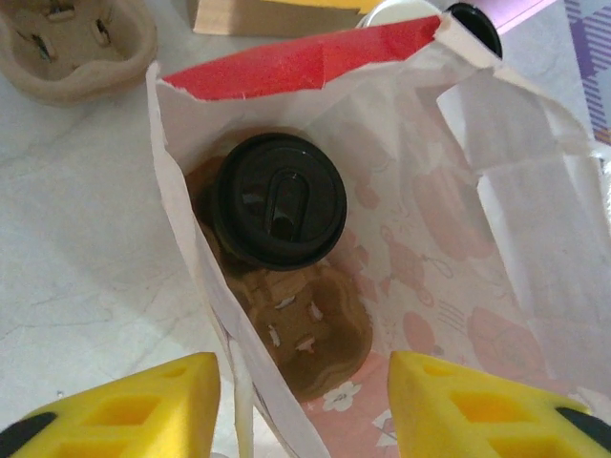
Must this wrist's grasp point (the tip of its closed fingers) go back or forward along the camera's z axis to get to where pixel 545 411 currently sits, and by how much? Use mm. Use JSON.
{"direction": "back", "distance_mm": 31}

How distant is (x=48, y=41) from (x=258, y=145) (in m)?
0.191

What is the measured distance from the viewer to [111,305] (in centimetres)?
30.3

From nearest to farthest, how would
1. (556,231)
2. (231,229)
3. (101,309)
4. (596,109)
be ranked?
(556,231) → (231,229) → (101,309) → (596,109)

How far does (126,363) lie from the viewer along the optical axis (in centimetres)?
30.5

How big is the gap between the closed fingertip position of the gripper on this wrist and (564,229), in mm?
130

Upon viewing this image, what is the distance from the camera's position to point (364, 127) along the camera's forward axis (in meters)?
0.226

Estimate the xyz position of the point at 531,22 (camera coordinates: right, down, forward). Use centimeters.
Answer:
(32.2, -28.9, 51.6)

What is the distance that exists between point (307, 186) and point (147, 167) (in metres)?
0.160

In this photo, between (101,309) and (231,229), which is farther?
(101,309)

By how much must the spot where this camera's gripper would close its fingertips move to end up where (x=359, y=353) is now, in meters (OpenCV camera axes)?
(0.051, 0.072, 0.233)

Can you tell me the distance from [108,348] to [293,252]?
0.187 m

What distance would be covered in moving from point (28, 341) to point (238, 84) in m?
0.286

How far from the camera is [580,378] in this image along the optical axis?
16.9cm

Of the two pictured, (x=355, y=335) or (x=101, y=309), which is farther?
(x=355, y=335)

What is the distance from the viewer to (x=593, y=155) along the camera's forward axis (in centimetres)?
13.6

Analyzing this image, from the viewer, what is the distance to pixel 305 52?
0.113 m

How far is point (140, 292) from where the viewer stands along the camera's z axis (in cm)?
31.2

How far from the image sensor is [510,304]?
0.198 m

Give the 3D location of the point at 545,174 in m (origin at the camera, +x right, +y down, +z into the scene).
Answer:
(0.101, -0.023, 0.153)

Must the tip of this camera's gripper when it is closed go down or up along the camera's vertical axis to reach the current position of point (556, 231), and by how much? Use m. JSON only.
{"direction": "up", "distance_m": 0.035}

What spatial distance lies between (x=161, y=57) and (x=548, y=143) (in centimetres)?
30.8

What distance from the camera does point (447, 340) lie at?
253mm

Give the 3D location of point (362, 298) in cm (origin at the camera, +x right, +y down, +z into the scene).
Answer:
(5.5, 6.0, 33.1)

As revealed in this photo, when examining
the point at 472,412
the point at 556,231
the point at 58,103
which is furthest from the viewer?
the point at 58,103

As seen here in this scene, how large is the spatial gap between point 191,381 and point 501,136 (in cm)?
15.4
